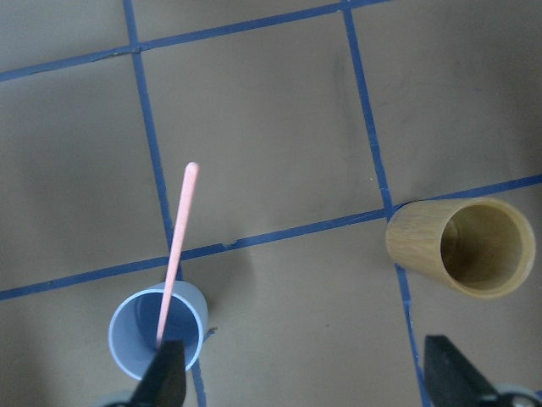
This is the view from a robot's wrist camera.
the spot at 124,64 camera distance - 17.3 inches
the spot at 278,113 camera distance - 17.4 inches
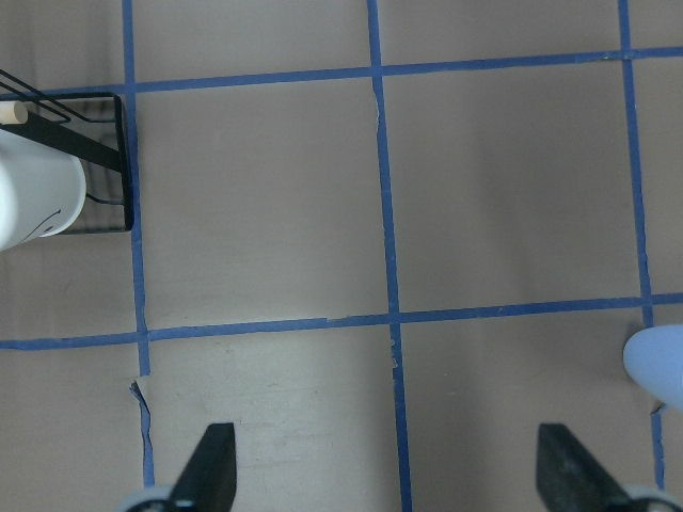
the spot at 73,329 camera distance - 18.6 inches
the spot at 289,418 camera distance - 18.5 inches
